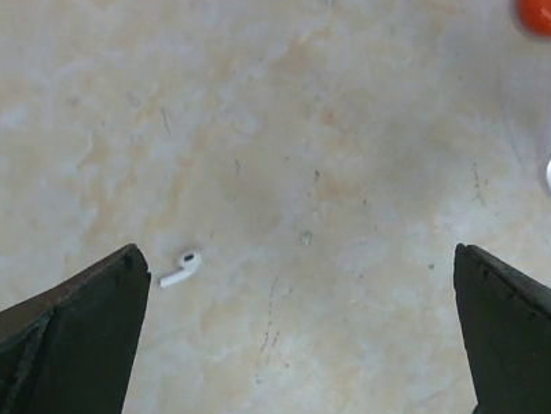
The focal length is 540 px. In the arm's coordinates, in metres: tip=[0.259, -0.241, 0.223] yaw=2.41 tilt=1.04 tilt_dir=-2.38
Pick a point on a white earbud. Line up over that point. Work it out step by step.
White earbud: at (188, 262)
Spot straight below the gripper: (265, 272)
Offset right in the picture ≈ -0.049 m
Offset up in the picture ≈ 0.007 m
Picture right, in the arm's axes = (cos(yaw), sin(yaw)) = (cos(2.41), sin(2.41)) = (-0.744, 0.668)
Picture up, in the arm's axes = (-sin(yaw), cos(yaw)) = (-0.668, -0.744)
Move = offset right · picture right + offset up · picture up = -0.049 · (-0.744, 0.668) + 0.007 · (-0.668, -0.744) = (0.032, -0.038) m
New position = tip + move = (0.259, -0.241) + (0.032, -0.038) = (0.291, -0.279) m
Length of the move = √(0.032² + (-0.038)²) = 0.050 m
Lined up already (within 0.02 m)? 0.050 ≥ 0.02, so no
